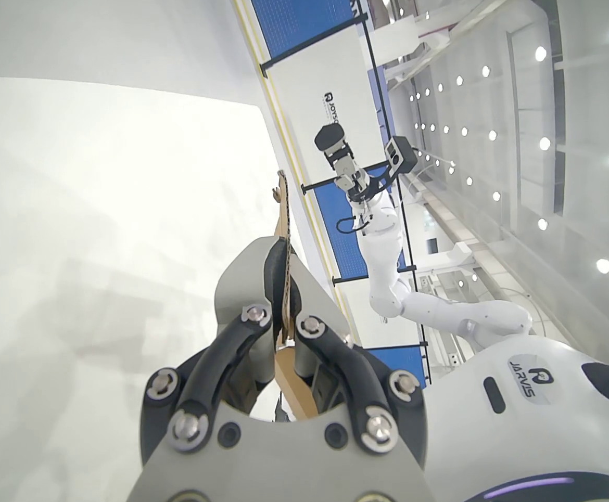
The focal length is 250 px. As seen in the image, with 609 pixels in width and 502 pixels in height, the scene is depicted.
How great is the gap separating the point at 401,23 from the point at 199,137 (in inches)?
226.74

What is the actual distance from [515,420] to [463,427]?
0.290ft

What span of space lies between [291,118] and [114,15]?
83.96 inches

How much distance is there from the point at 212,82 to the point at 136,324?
1978 millimetres

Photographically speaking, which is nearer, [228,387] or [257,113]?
[228,387]

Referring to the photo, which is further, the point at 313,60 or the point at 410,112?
the point at 410,112

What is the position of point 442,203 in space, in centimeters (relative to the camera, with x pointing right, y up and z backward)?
(354.8, 122.8, -662.4)

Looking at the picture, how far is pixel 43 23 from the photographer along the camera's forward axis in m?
0.687

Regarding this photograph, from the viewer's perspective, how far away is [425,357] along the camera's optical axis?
12.086 ft

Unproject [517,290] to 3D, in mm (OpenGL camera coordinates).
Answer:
(3989, -728, -4743)

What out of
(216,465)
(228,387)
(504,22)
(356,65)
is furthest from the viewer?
(504,22)

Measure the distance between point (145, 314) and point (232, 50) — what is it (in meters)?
2.664

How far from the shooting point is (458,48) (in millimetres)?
5120

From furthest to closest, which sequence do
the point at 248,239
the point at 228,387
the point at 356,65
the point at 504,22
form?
1. the point at 504,22
2. the point at 356,65
3. the point at 248,239
4. the point at 228,387

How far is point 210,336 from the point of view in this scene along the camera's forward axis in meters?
0.349

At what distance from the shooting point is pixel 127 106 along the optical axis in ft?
0.919

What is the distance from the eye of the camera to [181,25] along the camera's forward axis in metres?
1.473

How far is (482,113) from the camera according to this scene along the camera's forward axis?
5032mm

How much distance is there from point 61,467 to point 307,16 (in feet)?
11.472

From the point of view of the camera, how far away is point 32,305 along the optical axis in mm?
157

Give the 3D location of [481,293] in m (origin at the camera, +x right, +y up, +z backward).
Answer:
(3.895, -0.925, -5.595)

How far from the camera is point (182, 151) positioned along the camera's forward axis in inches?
14.46

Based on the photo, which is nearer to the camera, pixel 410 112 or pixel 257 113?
pixel 257 113
